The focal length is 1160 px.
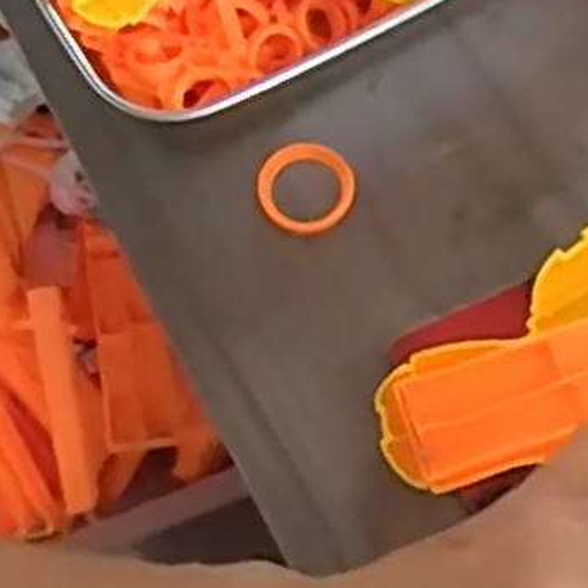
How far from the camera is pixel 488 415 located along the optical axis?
0.370 m

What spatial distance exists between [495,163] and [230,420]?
13.5cm

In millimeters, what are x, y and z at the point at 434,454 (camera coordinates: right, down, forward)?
(44, 50, 369)

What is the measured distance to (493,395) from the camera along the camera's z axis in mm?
372

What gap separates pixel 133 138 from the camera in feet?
1.411

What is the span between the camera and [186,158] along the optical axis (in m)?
0.428

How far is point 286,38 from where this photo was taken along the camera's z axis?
0.417 metres

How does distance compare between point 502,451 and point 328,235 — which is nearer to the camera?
point 502,451

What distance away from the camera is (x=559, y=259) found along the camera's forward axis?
0.382m

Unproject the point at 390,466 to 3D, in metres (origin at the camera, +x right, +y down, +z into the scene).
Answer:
(0.031, 0.054, 0.373)

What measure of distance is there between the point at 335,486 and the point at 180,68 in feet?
0.501

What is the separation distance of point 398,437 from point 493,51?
0.162 meters

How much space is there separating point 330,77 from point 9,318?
18.8 cm

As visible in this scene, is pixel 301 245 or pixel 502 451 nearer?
pixel 502 451

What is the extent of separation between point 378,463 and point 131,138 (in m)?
0.151

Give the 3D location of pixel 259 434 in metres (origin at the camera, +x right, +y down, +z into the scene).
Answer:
(-0.012, 0.046, 0.393)

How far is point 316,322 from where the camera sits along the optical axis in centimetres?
39.7

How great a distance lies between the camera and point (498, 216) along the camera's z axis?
416mm

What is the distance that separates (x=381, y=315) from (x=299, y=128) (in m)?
0.083

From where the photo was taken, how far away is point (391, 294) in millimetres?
401
